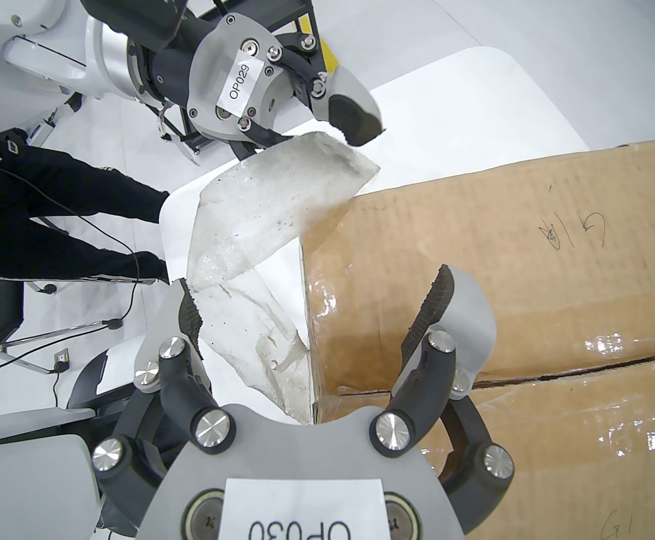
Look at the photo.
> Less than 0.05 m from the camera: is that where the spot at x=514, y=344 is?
No
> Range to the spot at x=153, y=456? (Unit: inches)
2.6 in
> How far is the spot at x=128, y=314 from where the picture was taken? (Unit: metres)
1.126 m
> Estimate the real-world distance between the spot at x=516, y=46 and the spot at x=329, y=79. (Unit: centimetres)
143.3 cm
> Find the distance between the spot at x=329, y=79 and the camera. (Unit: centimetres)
15.4 cm
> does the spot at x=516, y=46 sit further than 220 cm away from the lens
No
